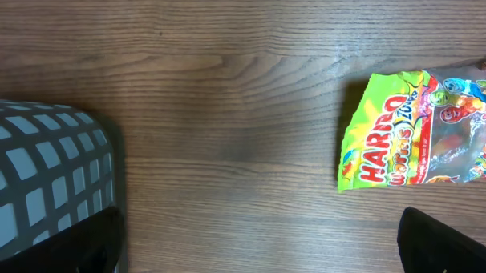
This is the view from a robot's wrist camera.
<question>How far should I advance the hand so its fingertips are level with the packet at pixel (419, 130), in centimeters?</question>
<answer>16.8 centimeters</answer>
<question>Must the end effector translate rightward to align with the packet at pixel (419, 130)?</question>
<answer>yes</answer>
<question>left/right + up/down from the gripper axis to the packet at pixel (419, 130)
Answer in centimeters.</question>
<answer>right 16.6 centimeters and down 4.4 centimeters</answer>
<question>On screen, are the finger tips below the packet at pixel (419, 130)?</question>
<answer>yes</answer>
